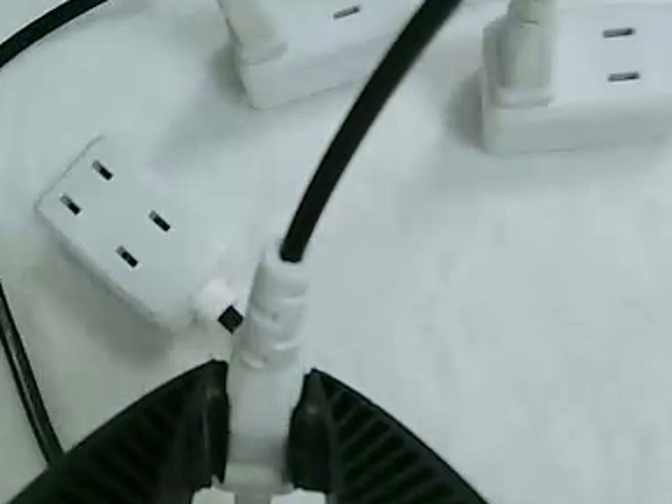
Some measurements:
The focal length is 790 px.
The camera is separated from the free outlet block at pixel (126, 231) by 20.0 centimeters.
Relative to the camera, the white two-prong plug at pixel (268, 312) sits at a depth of 12.0 centimeters.
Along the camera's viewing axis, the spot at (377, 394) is 19.9 centimeters out.
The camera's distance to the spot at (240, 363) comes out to 12.6 centimeters.
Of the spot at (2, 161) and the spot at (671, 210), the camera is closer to the spot at (671, 210).
